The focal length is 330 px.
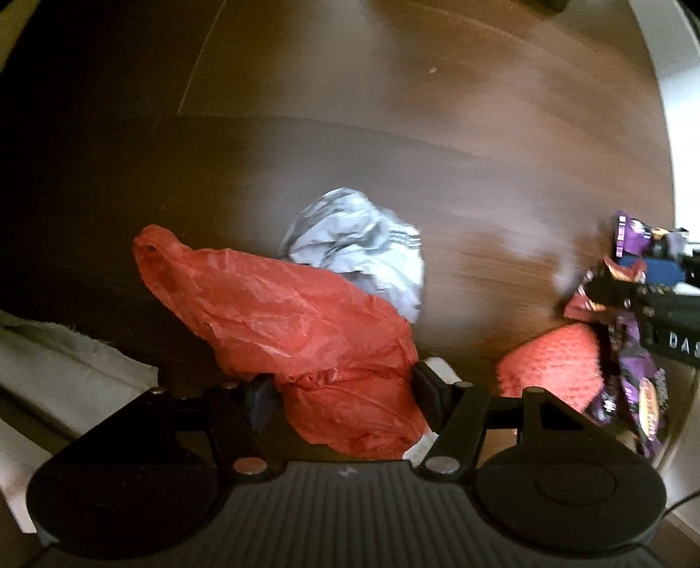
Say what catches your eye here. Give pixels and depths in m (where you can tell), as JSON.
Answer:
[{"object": "crumpled red plastic bag", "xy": [297, 323], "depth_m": 0.118}, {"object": "crumpled grey bag", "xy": [362, 253]}, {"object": "pale cloth", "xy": [57, 372]}]

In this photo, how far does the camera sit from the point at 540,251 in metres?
0.234

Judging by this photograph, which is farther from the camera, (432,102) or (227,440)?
(432,102)

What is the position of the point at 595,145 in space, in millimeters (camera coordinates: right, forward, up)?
(238, 224, 141)

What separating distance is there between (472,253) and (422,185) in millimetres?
63

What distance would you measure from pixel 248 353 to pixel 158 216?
0.168 m

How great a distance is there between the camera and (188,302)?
11.0 centimetres

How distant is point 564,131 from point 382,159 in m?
0.178

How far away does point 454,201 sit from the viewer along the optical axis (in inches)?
8.92

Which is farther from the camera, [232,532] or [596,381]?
[596,381]

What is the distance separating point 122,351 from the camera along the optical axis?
225 millimetres

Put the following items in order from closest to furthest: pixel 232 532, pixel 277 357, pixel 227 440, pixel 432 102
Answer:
pixel 232 532, pixel 227 440, pixel 277 357, pixel 432 102

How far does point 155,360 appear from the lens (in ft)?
0.749

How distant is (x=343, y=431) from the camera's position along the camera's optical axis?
0.119 m

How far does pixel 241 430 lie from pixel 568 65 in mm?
389

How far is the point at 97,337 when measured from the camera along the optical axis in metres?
0.221

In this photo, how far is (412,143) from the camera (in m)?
0.219

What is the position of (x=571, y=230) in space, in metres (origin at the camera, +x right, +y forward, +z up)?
(0.194, 0.233, 0.054)
